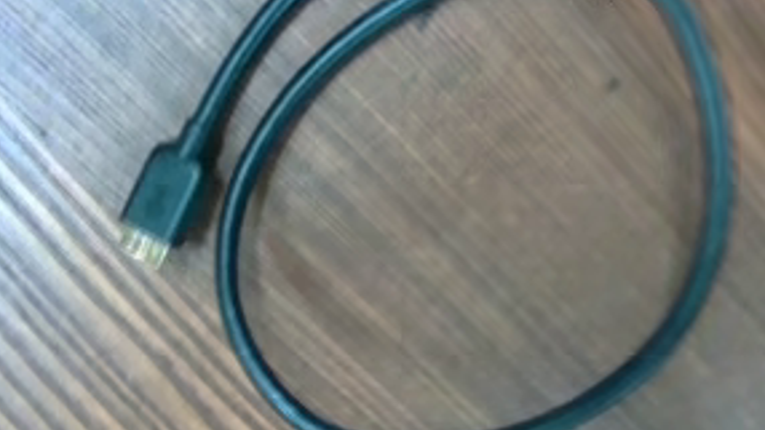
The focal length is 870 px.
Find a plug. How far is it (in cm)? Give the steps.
Position in the image: (167, 198)
Endpoints: (131, 189), (193, 220)
Size in pixels = √((193 - 131)² + (220 - 189)²) = 69 px
True size ≈ 1.6 cm
Distance = focal length · true size / size in pixels = 870 · 1.6 / 69 = 20.2 cm
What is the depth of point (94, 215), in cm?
21.1
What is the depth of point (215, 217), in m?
0.211
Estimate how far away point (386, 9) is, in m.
0.196
